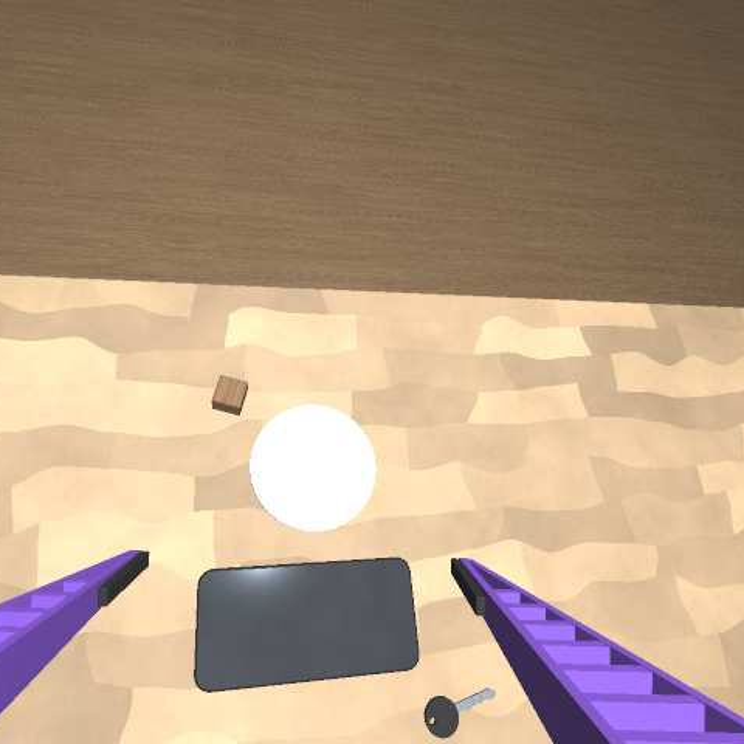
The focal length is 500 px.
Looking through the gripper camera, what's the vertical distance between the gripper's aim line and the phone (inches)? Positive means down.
4

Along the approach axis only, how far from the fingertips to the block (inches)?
8

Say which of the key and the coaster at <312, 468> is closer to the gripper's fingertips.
coaster

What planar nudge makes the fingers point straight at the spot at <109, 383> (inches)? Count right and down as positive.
-6, -2

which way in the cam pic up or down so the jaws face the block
up

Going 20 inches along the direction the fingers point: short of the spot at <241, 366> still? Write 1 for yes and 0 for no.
0

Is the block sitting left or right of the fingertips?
left

